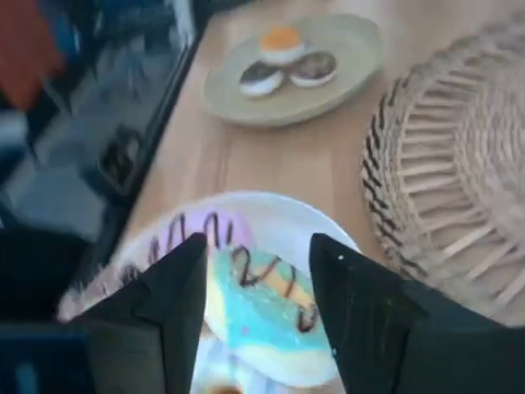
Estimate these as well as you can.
Tell me the up/down offset of the donut @ (x=314, y=70) relative to the end effector's line of sight in the wrist image.
Up 50 mm.
What is the distance between the camera and the donut @ (x=314, y=70)?
357 mm.
Say whether the arm needs to shift left or right to align with the donut @ (x=314, y=70).
Right.
